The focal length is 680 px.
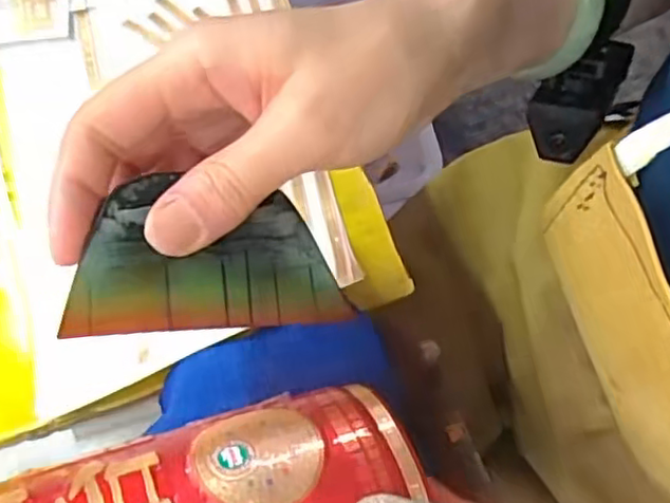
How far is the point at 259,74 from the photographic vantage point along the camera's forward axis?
0.689ft

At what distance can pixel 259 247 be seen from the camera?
23.0 centimetres

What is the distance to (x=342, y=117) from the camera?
205 mm

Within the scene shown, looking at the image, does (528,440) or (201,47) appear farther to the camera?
(528,440)

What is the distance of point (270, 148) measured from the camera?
0.678 ft

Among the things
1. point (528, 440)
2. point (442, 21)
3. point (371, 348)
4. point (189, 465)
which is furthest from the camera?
point (528, 440)

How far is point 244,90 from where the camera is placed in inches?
8.43

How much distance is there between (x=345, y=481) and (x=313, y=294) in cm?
6.1

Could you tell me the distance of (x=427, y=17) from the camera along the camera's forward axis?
226 mm

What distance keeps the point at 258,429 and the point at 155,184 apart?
0.286 ft

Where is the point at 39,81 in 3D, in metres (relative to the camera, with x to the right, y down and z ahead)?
(-0.164, -0.094, 0.379)

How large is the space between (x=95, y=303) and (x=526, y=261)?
259 mm

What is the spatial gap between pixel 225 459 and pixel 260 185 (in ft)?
0.273

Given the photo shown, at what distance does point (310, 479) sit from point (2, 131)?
0.274 metres

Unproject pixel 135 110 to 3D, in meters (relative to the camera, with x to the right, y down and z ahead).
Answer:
(-0.063, -0.044, 0.215)

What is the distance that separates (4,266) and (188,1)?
18.4 cm

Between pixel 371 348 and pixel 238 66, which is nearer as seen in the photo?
pixel 238 66

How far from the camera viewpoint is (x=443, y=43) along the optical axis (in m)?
0.222

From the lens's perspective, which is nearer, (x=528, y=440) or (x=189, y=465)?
(x=189, y=465)

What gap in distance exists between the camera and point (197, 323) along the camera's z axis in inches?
8.45

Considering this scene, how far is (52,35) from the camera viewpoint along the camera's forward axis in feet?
1.280

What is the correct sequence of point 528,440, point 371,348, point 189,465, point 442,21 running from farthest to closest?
point 528,440 > point 371,348 > point 442,21 > point 189,465

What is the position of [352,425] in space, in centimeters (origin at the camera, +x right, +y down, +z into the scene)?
(0.5, 5.5, 21.4)
